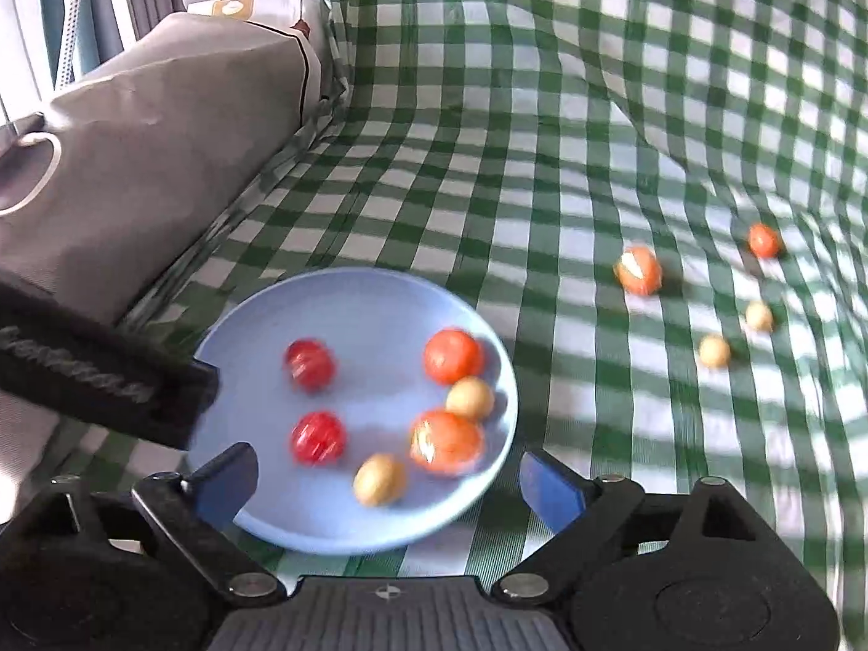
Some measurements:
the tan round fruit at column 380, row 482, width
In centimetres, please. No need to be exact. About 3 centimetres.
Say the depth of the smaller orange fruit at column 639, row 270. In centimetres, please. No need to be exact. Estimated at 33 centimetres.
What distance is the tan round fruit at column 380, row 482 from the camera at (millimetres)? About 225 millimetres.
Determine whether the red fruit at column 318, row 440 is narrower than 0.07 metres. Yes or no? yes
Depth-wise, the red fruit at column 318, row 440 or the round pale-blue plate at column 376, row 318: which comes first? It's the red fruit.
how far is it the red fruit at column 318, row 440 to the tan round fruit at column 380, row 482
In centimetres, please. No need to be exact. I'd say 4 centimetres.
